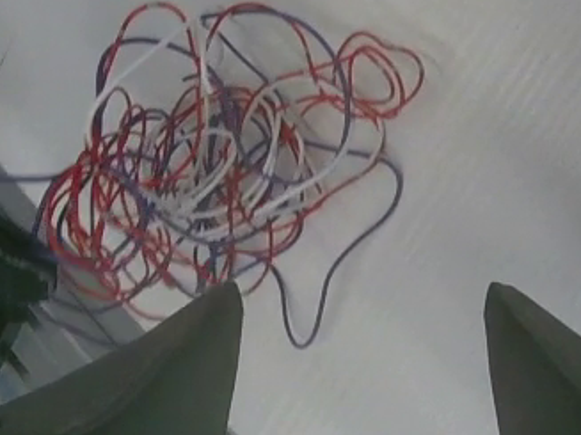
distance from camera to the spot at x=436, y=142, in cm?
26.1 cm.

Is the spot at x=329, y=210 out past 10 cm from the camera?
Yes.

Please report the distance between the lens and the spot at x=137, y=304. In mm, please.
349 mm.

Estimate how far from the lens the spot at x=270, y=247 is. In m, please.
0.302 m.

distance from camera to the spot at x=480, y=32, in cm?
25.0 cm.

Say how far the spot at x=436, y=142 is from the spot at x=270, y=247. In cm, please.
8.6 cm.

